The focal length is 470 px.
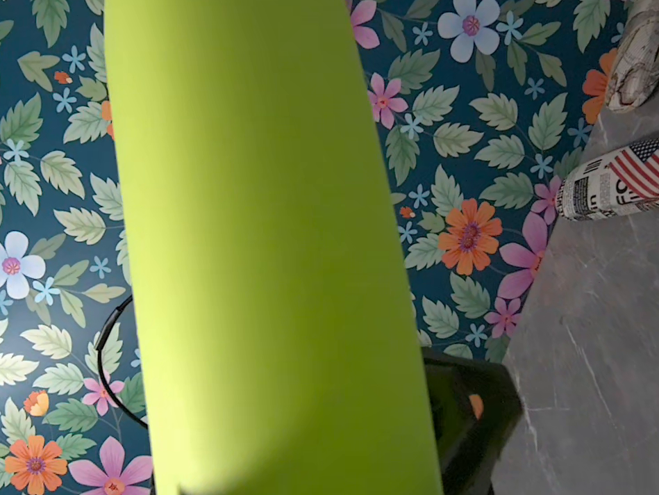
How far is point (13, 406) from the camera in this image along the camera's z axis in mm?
657

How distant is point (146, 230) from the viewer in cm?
8.8

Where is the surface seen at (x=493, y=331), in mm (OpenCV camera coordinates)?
(251, 121, 738)

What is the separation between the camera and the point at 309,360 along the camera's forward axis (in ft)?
0.252

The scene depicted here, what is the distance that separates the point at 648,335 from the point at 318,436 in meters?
0.481

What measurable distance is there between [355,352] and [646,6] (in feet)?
2.104

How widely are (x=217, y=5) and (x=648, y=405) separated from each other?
48.7 centimetres

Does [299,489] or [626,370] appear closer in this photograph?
[299,489]

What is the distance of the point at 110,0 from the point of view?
98 millimetres

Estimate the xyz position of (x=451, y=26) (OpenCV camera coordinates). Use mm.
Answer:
(169, -287, 674)

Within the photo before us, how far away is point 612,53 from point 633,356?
1.478 feet

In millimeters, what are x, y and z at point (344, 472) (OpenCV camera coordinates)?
(2, 34, 76)

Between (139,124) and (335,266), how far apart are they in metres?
0.047

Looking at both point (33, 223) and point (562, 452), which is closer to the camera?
point (562, 452)

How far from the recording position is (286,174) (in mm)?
81

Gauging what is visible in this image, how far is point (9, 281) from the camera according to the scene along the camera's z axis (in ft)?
2.088

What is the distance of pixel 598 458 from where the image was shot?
1.500 feet

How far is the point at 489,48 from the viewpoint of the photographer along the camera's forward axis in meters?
0.684

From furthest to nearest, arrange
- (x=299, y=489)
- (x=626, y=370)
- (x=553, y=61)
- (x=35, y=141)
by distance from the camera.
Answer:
(x=553, y=61) > (x=35, y=141) > (x=626, y=370) > (x=299, y=489)

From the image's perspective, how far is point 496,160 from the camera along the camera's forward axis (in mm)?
706

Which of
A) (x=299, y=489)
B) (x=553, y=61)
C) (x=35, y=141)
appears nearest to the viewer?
(x=299, y=489)

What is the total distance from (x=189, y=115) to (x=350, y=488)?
0.215ft
